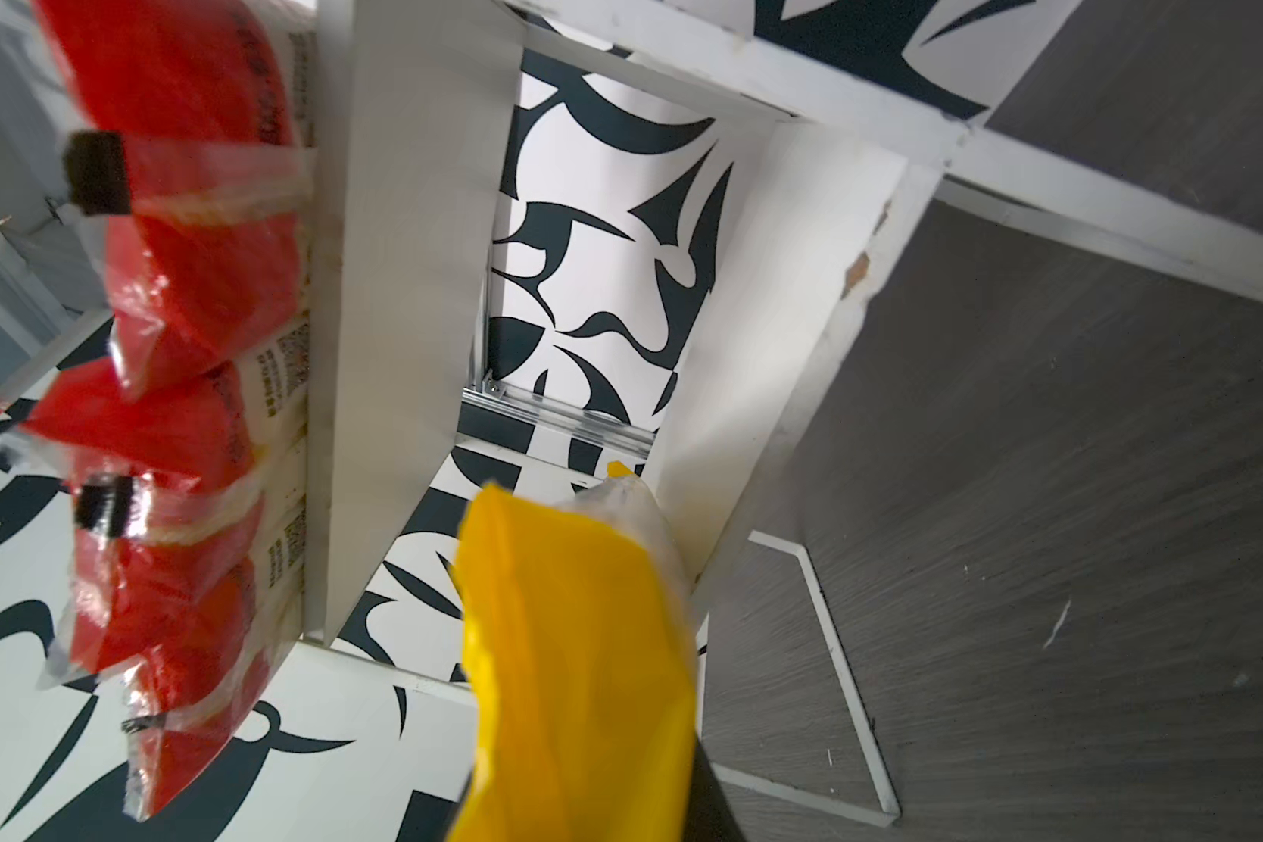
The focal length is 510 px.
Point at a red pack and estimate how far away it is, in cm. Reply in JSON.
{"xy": [184, 55], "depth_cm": 11.1}
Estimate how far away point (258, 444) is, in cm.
16.2
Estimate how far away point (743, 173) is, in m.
0.489
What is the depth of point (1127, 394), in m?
0.226
